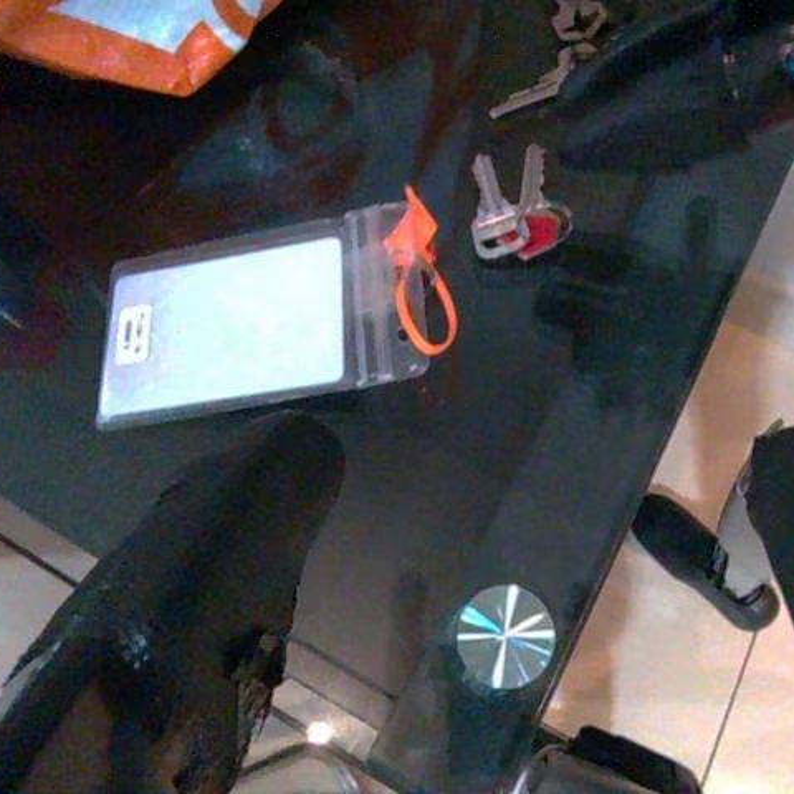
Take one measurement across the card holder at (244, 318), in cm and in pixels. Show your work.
Physical span ≈ 10.3 cm
Opposite edges: (104, 343), (396, 291)
Span in pixels = √((396 − 104)² + (343 − 291)²) = 297 px
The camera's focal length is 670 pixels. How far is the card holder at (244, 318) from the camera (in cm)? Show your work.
Depth = focal length × physical span / span in pixels = 670 × 10.3 / 297 = 23.2 cm
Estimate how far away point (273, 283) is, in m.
0.227
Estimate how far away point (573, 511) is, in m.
0.226
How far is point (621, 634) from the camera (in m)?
0.754
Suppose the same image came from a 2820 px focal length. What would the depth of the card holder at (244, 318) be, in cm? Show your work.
Depth = focal length × physical span / span in pixels = 2820 × 10.3 / 297 = 97.8 cm
